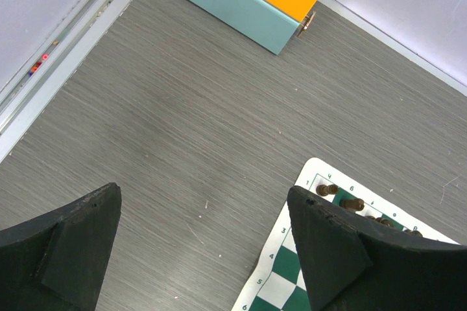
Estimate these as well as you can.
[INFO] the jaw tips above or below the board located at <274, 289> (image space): Above.
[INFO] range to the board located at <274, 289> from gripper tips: 27.2 centimetres.
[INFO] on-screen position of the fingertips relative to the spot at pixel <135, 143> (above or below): Below.
